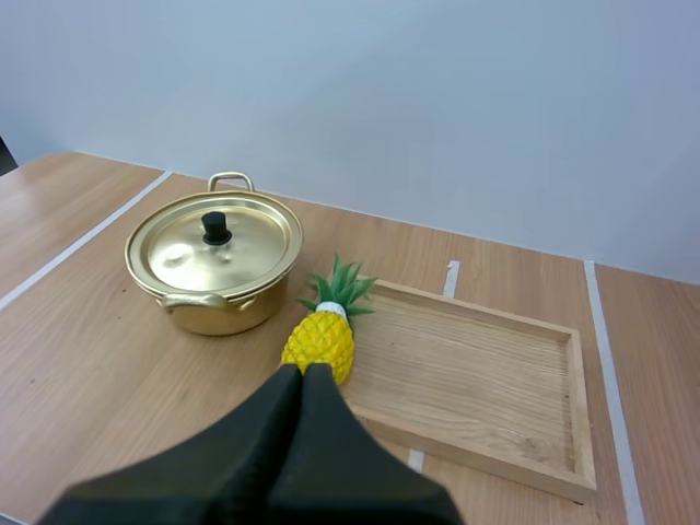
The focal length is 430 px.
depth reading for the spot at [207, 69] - 53.1 cm
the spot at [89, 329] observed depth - 42.4 cm
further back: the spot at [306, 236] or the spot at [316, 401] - The spot at [306, 236]
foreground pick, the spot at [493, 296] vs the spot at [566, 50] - The spot at [566, 50]
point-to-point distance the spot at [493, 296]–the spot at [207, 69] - 44.7 cm
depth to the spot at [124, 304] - 45.2 cm
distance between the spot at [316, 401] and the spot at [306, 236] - 46.9 cm
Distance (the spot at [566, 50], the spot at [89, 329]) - 54.2 cm
